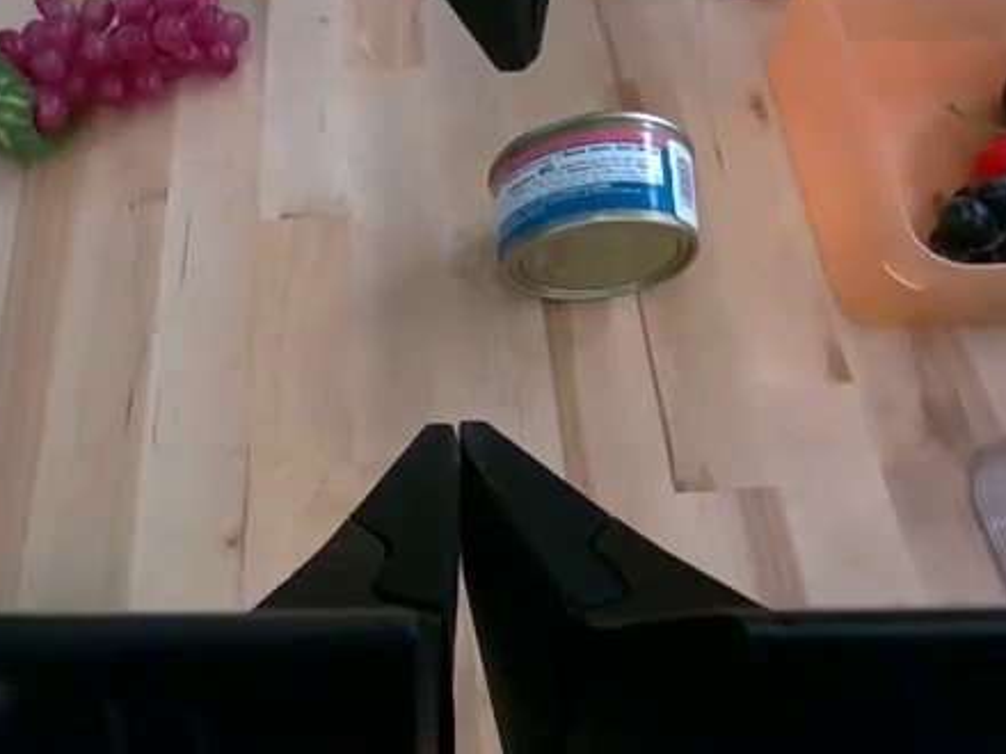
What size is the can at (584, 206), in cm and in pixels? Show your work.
Actual size ≈ 7.4 cm
Opposite edges: (498, 217), (693, 194)
Size in pixels = √((693 - 498)² + (217 - 194)²) = 196 px
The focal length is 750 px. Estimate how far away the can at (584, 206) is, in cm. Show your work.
Depth = focal length × actual size / size in pixels = 750 × 7.4 / 196 = 28.3 cm
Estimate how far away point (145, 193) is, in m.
0.372
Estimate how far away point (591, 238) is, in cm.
28.5
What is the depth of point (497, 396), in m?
0.324
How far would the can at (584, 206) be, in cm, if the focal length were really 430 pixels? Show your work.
Depth = focal length × actual size / size in pixels = 430 × 7.4 / 196 = 16.2 cm
